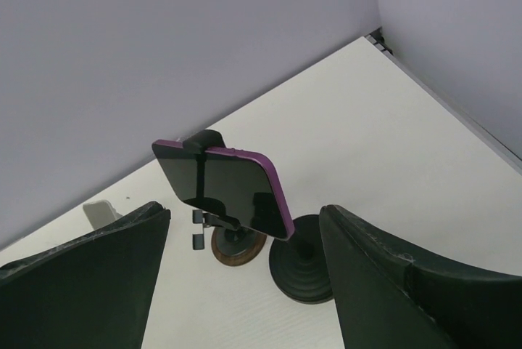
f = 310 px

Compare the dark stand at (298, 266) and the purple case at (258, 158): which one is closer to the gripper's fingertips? the purple case
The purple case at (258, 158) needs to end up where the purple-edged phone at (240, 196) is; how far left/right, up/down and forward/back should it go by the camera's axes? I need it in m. left by 0.012 meters, down by 0.026 meters and forward by 0.034 meters
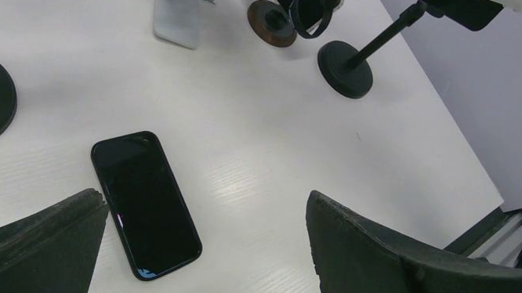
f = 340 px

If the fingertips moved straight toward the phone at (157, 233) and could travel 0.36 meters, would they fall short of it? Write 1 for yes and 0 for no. 0
